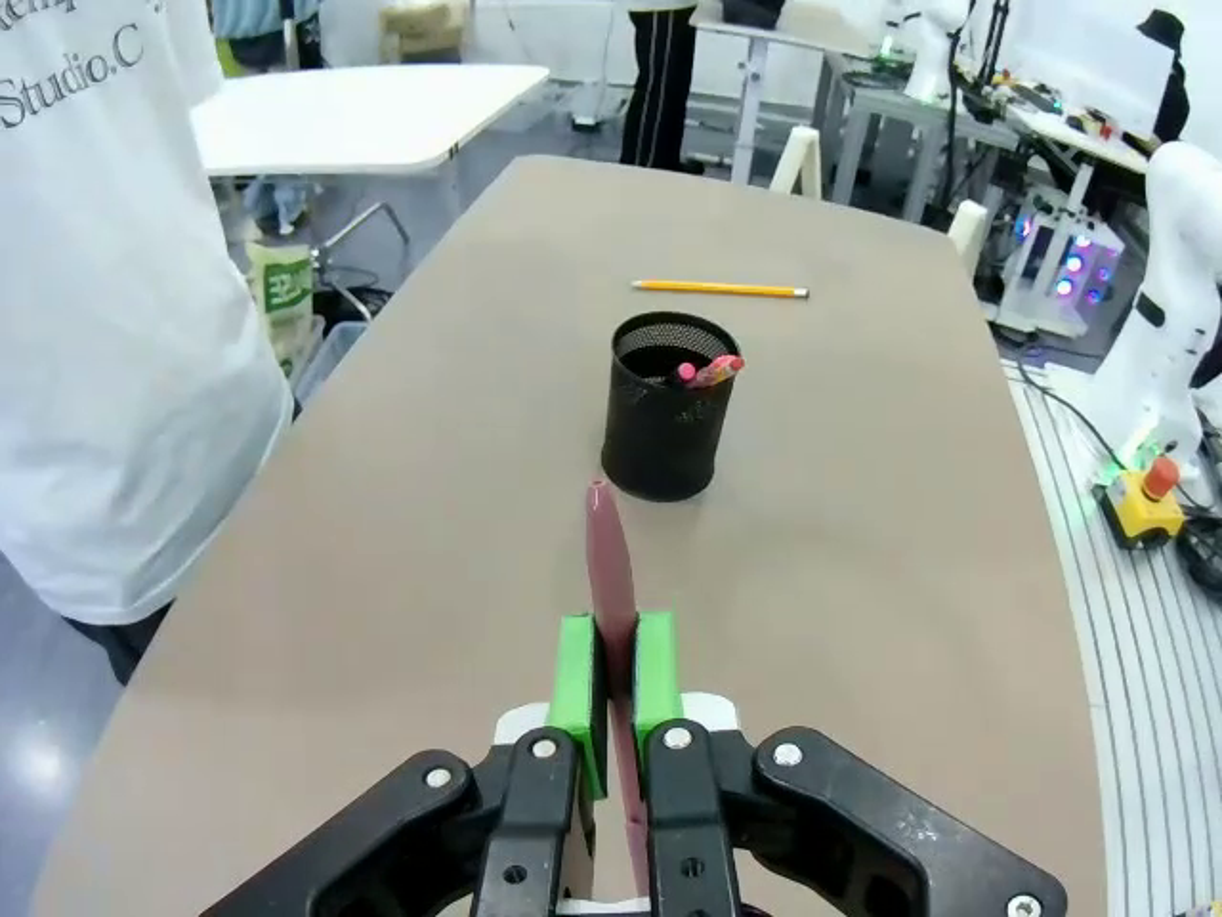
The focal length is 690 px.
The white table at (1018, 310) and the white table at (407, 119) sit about 229 cm from each other.
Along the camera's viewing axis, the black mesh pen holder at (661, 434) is 43 cm out.
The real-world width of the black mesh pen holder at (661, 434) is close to 7 cm.
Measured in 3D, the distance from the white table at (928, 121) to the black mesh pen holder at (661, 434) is 215 cm.
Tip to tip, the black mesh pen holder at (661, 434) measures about 12 cm.
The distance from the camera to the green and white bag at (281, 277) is 167 cm.
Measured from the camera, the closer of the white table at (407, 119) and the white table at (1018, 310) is the white table at (407, 119).
